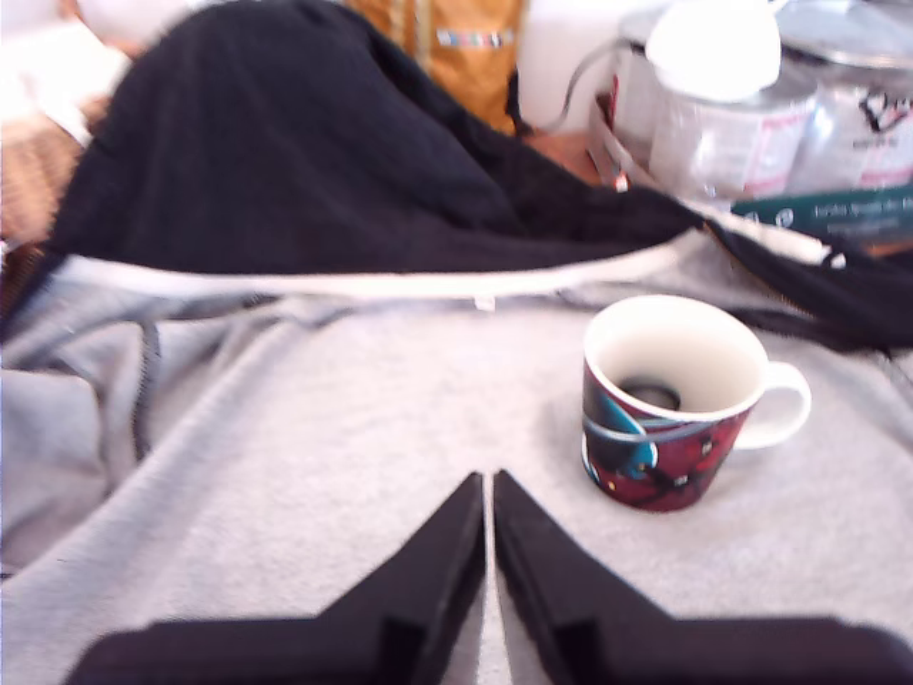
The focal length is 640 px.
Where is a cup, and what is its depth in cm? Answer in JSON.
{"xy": [676, 374], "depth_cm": 35.2}
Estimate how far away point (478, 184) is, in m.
0.450
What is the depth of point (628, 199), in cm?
45.9
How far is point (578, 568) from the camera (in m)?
0.090
